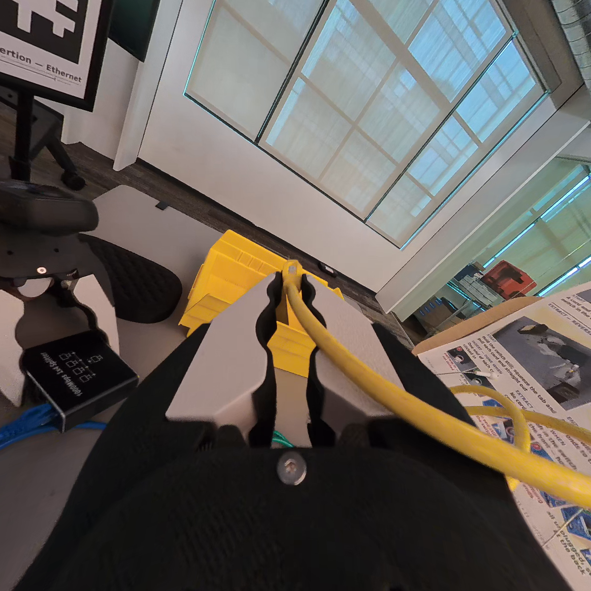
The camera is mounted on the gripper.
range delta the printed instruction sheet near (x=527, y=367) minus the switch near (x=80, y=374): 0.11 m
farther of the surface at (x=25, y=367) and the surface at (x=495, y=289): the surface at (x=495, y=289)
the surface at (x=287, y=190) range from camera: 2.74 m
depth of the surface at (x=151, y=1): 0.88 m
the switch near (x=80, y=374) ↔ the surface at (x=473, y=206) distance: 3.79 m
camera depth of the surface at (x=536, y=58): 2.32 m
